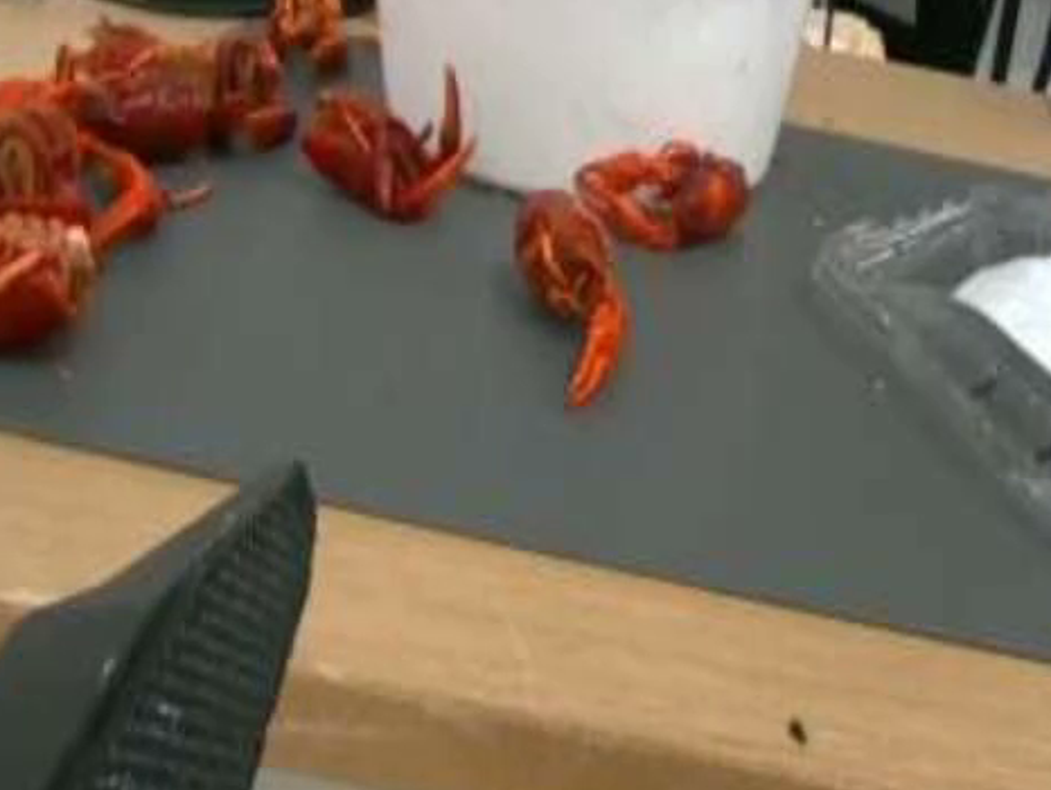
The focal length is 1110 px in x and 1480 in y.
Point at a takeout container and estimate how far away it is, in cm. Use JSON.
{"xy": [607, 5], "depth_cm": 42.7}
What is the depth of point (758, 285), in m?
0.435
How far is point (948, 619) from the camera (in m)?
0.279
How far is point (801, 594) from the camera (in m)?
0.279
